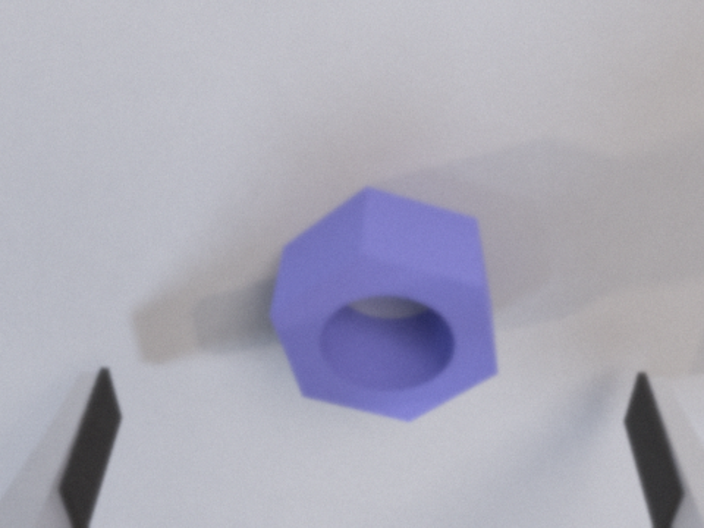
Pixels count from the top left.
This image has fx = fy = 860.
[request] Tell me whether the point at x=684, y=27 sits left of the fingers.
[reply] No.
[request] Along the gripper's forward direction, how far do the fingertips have left to the point at x=355, y=167?
[reply] 7 mm.
[request] Report the depth value at the nut seen at x=377, y=348.
[reply] 117 mm.
[request] My fingers vs the point at x=355, y=167: how far apart, left to right?
[reply] Left: 2 mm.
[request] What's the depth of the point at x=684, y=27 in this frame?
[reply] 93 mm.
